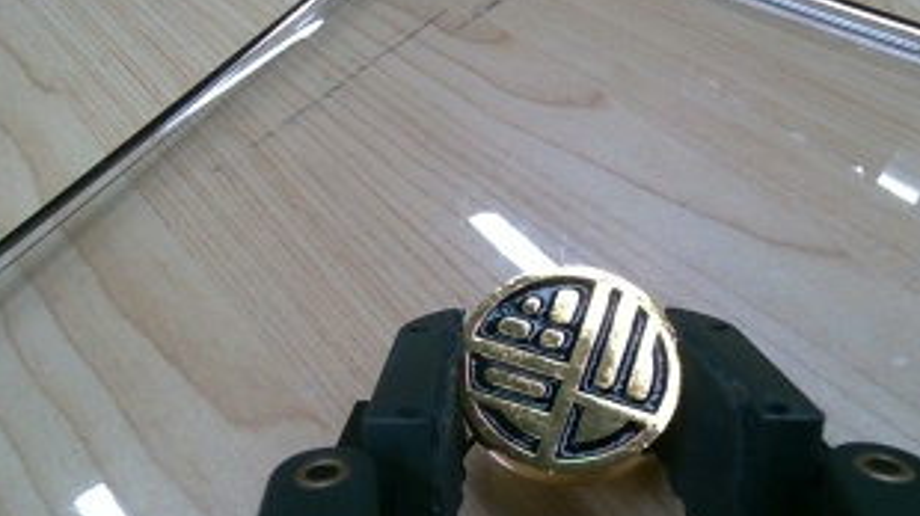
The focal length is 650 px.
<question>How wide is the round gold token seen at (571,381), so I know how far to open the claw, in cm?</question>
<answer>2.6 cm</answer>
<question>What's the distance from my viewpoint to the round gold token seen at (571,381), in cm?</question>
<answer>The round gold token seen at (571,381) sits about 7.6 cm away.</answer>
